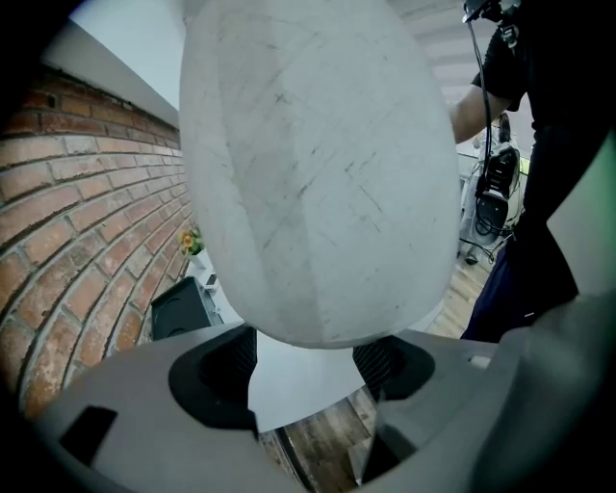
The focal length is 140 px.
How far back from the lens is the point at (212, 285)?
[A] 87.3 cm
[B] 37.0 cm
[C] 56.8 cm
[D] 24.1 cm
B

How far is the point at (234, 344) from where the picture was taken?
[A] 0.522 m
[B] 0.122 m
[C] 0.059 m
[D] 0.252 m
C

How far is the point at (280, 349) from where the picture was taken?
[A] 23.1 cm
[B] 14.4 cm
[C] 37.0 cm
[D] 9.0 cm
A

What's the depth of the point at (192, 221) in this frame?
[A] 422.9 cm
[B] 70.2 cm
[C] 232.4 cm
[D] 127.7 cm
B

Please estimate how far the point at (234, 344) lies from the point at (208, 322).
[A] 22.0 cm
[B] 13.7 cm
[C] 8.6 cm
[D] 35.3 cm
A

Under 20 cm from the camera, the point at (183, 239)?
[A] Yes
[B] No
B

